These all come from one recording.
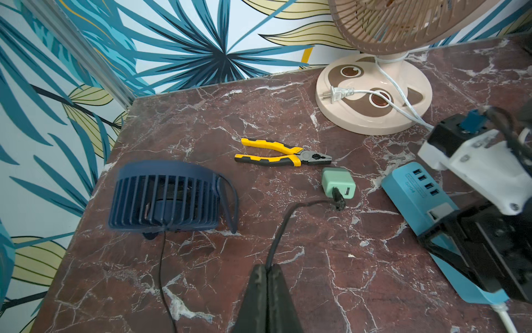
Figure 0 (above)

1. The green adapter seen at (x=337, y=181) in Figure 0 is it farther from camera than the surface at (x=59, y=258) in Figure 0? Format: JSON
{"answer": false}
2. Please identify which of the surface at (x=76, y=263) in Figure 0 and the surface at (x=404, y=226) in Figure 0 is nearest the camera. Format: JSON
{"answer": "surface at (x=404, y=226) in Figure 0"}
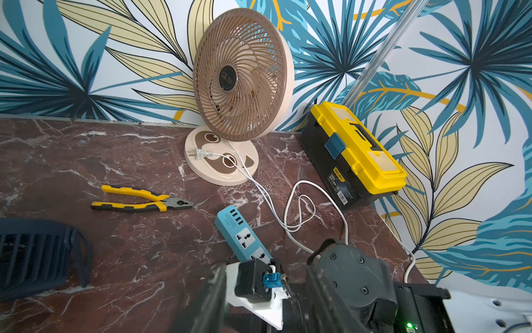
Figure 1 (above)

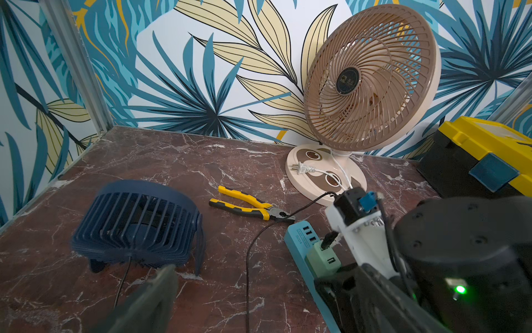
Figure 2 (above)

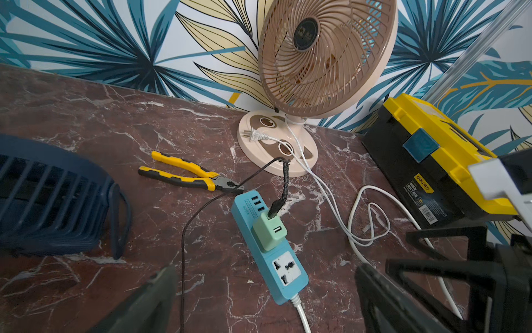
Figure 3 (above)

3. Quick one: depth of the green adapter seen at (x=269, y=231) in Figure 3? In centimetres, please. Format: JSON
{"answer_cm": 24.4}
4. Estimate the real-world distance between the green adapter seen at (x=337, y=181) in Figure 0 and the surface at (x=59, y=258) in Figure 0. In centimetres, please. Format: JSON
{"answer_cm": 53.7}
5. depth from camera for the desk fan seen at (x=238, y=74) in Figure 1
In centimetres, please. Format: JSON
{"answer_cm": 36.6}
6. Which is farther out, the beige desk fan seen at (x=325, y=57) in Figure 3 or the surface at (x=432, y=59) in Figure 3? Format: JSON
{"answer": "surface at (x=432, y=59) in Figure 3"}
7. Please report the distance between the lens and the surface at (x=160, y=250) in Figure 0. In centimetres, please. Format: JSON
{"answer_cm": 30.2}
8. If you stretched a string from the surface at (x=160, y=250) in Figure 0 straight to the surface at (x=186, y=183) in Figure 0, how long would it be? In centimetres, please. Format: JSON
{"answer_cm": 16.3}
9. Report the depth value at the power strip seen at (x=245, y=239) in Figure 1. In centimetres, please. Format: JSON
{"answer_cm": 40.1}
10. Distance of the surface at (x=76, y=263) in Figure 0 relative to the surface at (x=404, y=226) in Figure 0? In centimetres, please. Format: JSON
{"answer_cm": 52.5}
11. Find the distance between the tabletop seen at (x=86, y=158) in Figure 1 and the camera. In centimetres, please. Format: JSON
{"answer_cm": 40.5}
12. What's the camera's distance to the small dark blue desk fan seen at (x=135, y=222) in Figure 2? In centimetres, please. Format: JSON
{"answer_cm": 20.5}
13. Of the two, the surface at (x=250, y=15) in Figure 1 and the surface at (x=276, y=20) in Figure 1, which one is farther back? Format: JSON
{"answer": "surface at (x=276, y=20) in Figure 1"}
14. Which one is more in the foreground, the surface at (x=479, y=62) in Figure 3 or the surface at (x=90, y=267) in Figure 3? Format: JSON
{"answer": "surface at (x=90, y=267) in Figure 3"}
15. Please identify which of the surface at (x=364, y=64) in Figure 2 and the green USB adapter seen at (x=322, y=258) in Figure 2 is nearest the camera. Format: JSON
{"answer": "green USB adapter seen at (x=322, y=258) in Figure 2"}
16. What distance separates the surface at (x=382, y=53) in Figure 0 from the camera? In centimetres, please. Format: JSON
{"answer_cm": 25.9}
